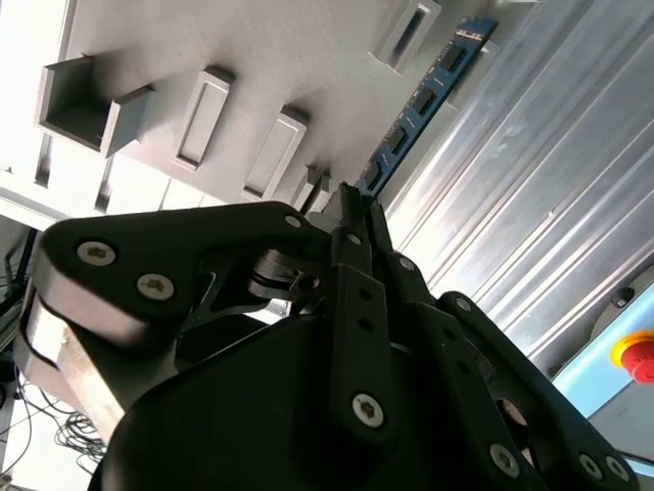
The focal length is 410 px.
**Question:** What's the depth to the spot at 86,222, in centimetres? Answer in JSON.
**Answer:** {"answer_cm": 8.1}

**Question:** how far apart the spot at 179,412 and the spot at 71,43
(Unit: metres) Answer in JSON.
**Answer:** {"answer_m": 0.240}

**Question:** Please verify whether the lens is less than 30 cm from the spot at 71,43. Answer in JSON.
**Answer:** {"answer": true}

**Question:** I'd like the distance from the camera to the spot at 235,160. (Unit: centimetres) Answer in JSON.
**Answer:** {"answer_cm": 25.1}

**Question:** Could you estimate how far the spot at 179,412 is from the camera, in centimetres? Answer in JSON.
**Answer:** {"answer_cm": 5.9}

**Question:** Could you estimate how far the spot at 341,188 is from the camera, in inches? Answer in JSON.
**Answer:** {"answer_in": 6.4}

